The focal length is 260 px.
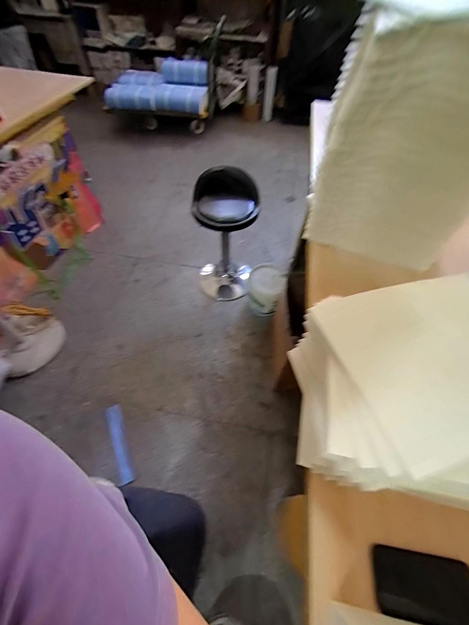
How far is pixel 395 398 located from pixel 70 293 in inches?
78.09

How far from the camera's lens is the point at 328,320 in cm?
46.1

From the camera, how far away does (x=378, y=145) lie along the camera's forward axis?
641 millimetres

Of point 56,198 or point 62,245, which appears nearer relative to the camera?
point 56,198

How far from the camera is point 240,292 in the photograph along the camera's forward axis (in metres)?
1.852

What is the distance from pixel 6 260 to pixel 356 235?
6.302 feet

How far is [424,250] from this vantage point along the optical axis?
795 millimetres

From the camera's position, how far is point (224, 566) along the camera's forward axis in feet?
3.780

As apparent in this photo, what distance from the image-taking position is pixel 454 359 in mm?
403

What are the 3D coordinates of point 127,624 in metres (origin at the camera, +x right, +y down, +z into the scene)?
(-0.050, 0.147, 0.124)

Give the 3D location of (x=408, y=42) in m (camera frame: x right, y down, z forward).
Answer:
(0.328, -0.509, 0.495)

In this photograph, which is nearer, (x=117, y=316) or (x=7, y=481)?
(x=7, y=481)

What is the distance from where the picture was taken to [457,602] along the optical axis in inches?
16.91

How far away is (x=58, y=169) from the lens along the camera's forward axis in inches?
67.54

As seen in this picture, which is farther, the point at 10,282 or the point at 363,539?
the point at 10,282

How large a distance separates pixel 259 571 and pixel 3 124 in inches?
94.81

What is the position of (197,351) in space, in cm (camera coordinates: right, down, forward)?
(-22.6, 23.9, 160.9)

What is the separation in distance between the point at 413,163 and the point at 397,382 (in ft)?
1.891

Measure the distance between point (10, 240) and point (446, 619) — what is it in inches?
84.71

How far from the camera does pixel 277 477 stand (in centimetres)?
126.1

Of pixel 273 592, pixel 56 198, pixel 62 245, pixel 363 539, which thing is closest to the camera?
pixel 363 539

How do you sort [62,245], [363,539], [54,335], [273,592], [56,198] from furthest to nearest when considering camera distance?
[62,245] → [56,198] → [54,335] → [273,592] → [363,539]

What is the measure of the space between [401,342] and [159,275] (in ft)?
5.787
